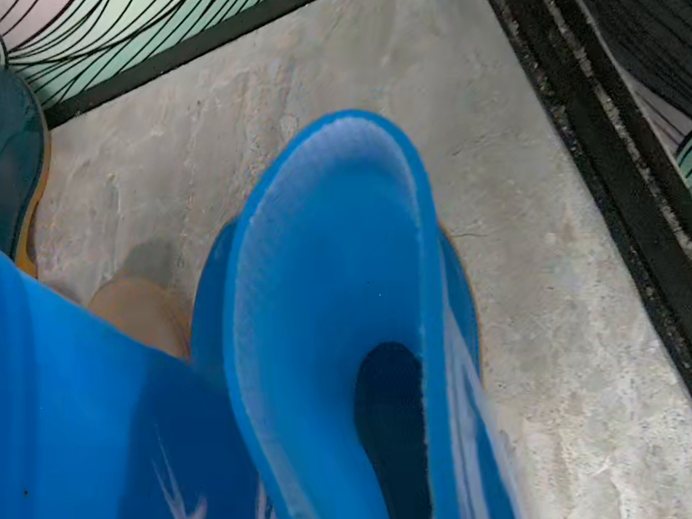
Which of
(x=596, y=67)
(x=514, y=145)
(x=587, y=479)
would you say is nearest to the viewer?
(x=587, y=479)

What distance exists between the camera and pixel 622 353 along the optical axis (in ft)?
1.156

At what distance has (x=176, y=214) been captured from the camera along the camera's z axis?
1.384 ft

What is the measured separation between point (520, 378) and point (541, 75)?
0.202 meters

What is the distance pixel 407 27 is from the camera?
0.437 m

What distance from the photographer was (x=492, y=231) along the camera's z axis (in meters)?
0.383

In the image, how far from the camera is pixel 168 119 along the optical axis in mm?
451

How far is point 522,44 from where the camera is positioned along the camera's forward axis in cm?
44.3

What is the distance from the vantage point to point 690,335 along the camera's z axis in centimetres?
37.0

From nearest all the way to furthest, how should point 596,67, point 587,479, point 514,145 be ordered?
point 587,479 → point 514,145 → point 596,67

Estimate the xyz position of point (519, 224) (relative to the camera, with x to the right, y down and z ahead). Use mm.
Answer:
(100, -21, 382)

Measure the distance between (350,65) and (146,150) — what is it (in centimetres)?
17.5

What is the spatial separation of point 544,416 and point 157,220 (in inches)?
11.22

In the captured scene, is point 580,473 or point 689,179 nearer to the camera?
point 580,473

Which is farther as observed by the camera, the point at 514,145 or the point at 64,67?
the point at 64,67

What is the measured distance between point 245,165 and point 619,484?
290 millimetres

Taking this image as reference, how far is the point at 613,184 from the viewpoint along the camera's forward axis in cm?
40.3

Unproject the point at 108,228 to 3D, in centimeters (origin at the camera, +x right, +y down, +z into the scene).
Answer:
(-19.4, -2.4, 42.9)

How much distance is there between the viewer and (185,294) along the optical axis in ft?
1.312

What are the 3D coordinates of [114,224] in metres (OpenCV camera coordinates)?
(-0.189, -0.027, 0.429)

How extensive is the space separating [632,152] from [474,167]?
102 mm

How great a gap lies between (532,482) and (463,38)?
273 mm
